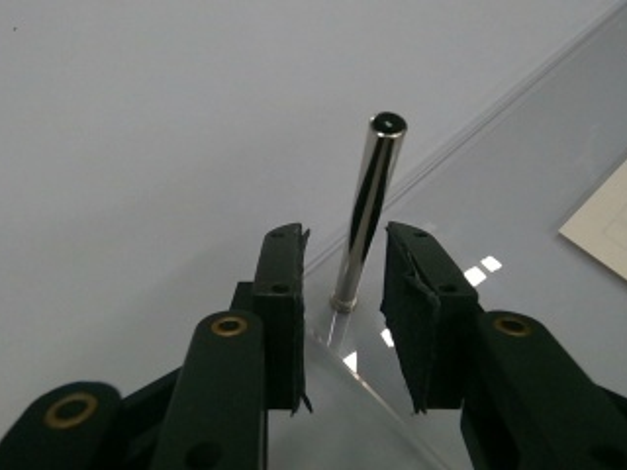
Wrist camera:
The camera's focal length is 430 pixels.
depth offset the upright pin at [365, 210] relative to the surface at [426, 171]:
-0.087 meters
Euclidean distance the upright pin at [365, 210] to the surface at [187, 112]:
0.124 meters
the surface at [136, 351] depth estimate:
0.117 meters
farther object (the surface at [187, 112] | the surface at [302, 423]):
The surface at [187, 112]
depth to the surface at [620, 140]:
0.171 meters
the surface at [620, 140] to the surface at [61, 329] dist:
0.211 meters
